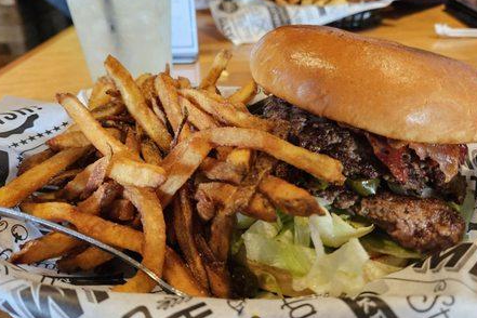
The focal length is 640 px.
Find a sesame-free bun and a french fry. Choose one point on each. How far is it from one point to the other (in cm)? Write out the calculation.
Sesame-free bun: pixel (378, 84), depth ~ 28.8 cm
French fry: pixel (277, 150), depth ~ 27.8 cm
Gap across the image ~ 5.4 cm
Depth gap = 28.8 - 27.8 = 1.0 cm
Distance = sqrt(gap across the image**2 + depth gap**2) = sqrt(5.4**2 + 1.0**2) = 5.5 cm
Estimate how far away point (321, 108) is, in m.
0.29
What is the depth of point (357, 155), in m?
0.30
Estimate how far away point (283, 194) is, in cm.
25.9
